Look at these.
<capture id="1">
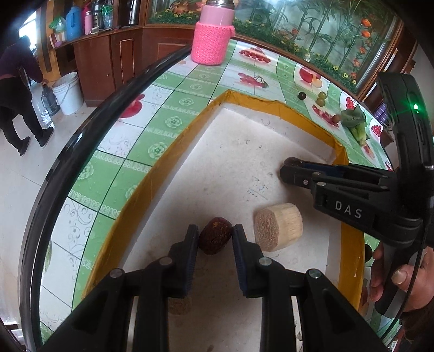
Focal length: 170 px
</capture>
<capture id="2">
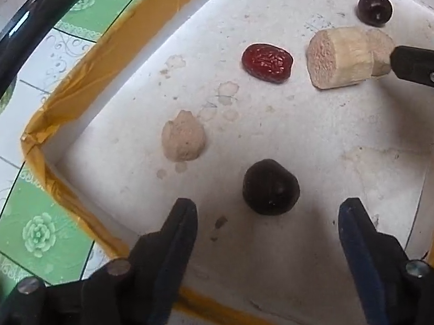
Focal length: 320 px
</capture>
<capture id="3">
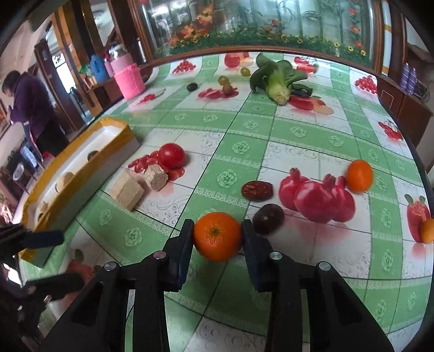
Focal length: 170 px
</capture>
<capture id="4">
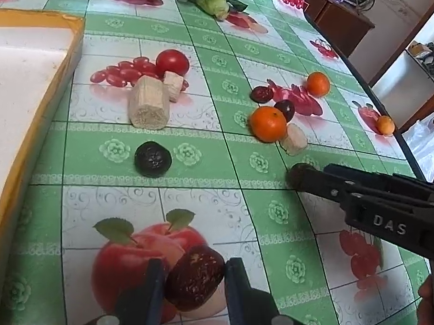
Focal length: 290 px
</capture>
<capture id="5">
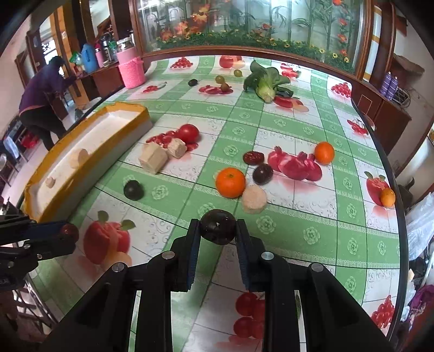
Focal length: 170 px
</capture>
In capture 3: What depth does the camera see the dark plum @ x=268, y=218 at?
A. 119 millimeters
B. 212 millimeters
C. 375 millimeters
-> A
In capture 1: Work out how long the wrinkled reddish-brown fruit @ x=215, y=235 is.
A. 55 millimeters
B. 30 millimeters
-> B
